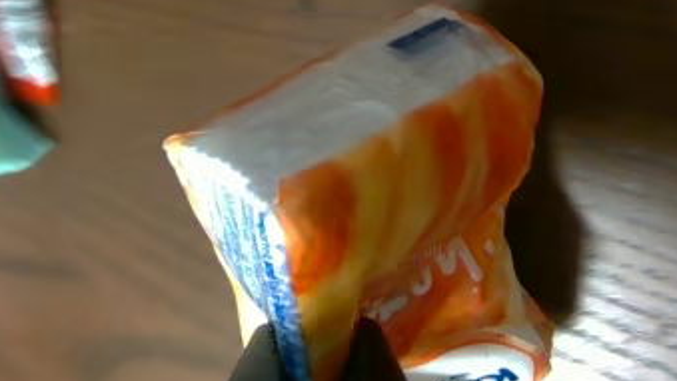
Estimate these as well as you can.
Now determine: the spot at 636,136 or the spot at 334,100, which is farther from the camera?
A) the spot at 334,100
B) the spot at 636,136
B
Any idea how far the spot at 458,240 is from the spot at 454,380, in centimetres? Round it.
2 centimetres
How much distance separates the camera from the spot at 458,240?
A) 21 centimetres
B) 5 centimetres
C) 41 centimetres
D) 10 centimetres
D
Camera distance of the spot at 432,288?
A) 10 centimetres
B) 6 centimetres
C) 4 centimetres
A
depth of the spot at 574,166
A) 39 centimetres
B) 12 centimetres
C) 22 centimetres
B
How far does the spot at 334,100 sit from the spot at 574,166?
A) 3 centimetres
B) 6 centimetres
B
